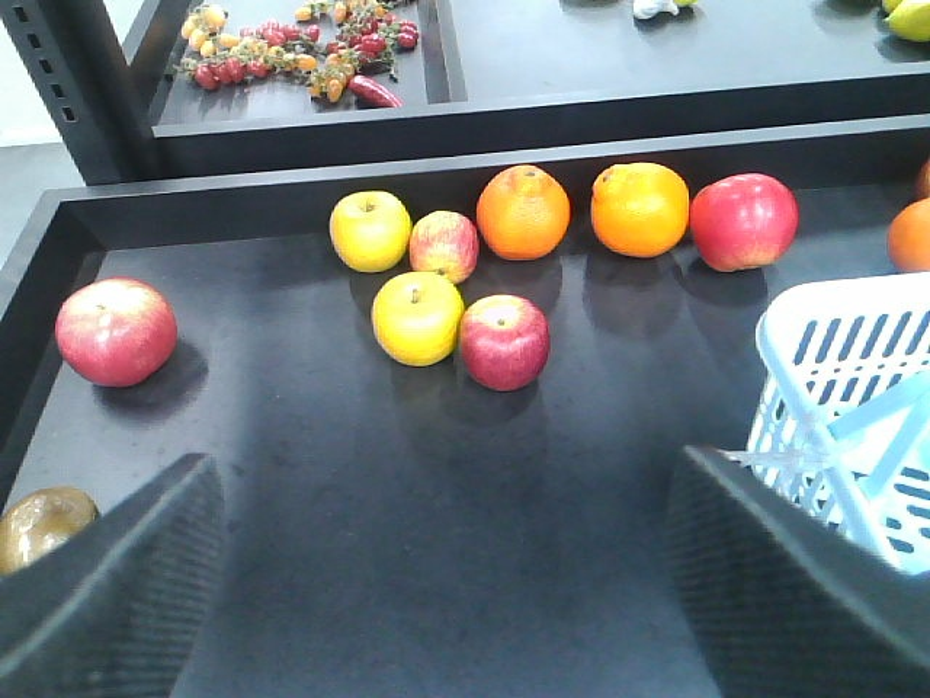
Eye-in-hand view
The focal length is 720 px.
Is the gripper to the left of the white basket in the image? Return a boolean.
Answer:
true
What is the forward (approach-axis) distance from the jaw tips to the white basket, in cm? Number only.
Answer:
23
